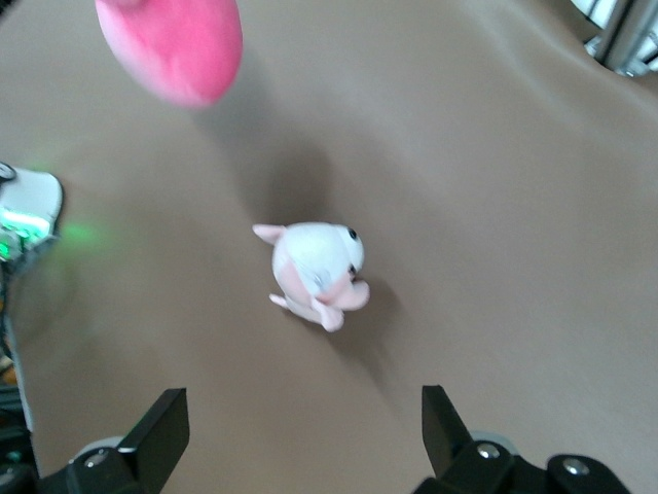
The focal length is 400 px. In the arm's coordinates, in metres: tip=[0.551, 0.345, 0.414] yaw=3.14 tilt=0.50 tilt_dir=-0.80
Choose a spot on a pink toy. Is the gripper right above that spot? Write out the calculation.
Pink toy: at (319, 256)
Spot straight below the gripper: (430, 357)
Offset right in the image ≈ -0.097 m
Offset up in the image ≈ 0.118 m
Image right, in the arm's axes = (cos(yaw), sin(yaw)) = (cos(3.14), sin(3.14)) = (-1.000, 0.002)
Image up, in the arm's axes = (-sin(yaw), cos(yaw)) = (-0.002, -1.000)
Move = offset right × image right + offset up × image up = -0.097 × (-1.000, 0.002) + 0.118 × (-0.002, -1.000) = (0.097, -0.118) m
Goal = tip + move = (0.551, 0.345) + (0.097, -0.118) = (0.648, 0.227) m
Distance to move = √(0.097² + (-0.118)²) = 0.153 m
Lined up (within 0.02 m)? 0.153 ≥ 0.02, so no
